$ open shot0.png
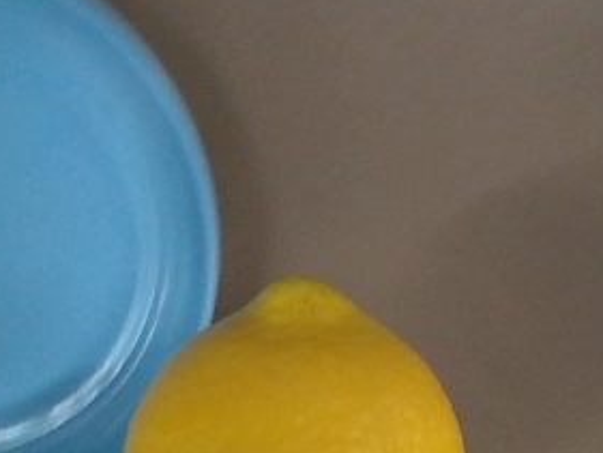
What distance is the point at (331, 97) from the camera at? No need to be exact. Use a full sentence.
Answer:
Measured from the camera, the point at (331, 97) is 28 cm away.
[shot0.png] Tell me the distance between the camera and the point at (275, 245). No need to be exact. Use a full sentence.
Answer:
By my estimate, the point at (275, 245) is 29 cm from the camera.
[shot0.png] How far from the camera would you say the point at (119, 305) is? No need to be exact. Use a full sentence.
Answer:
The camera is separated from the point at (119, 305) by 28 cm.
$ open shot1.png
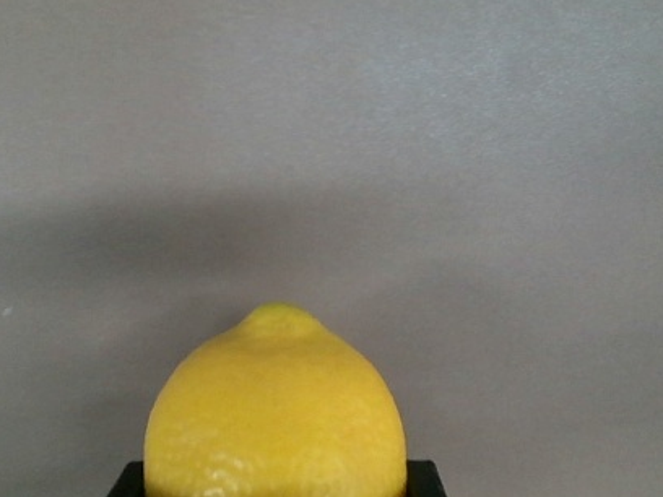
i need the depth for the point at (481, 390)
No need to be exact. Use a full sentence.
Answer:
The range from the camera to the point at (481, 390) is 23 cm.
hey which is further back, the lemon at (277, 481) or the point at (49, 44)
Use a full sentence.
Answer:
Of the lemon at (277, 481) and the point at (49, 44), the more remote from the camera is the point at (49, 44).
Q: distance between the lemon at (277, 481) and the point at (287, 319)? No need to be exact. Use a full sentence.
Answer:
As the crow flies, the lemon at (277, 481) to the point at (287, 319) is 5 cm.
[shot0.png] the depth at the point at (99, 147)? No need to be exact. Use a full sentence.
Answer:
The distance from the camera to the point at (99, 147) is 27 cm.
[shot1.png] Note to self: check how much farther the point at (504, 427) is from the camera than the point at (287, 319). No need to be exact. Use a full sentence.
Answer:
From the viewpoint, the point at (504, 427) is farther than the point at (287, 319) by approximately 7 cm.
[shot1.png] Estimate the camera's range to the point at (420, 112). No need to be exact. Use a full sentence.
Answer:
In camera coordinates, the point at (420, 112) has a depth of 22 cm.
